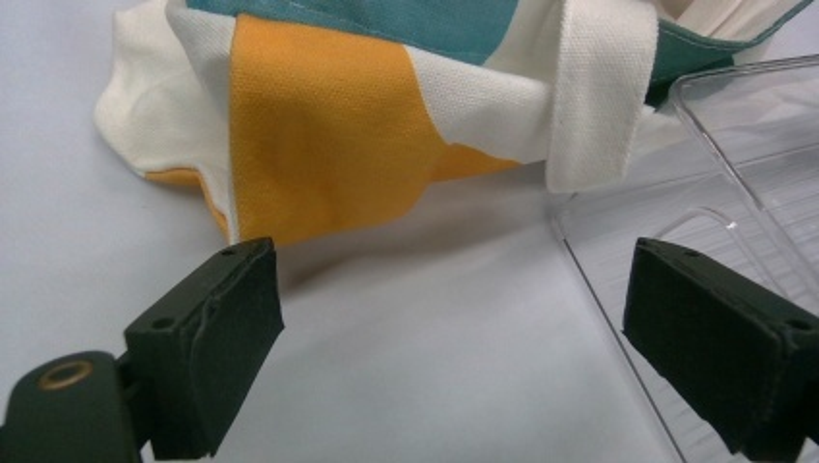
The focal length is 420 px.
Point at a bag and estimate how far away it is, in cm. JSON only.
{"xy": [306, 105], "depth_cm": 9.7}
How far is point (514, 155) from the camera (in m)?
0.138
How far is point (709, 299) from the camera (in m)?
0.072
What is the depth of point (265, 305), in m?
0.088
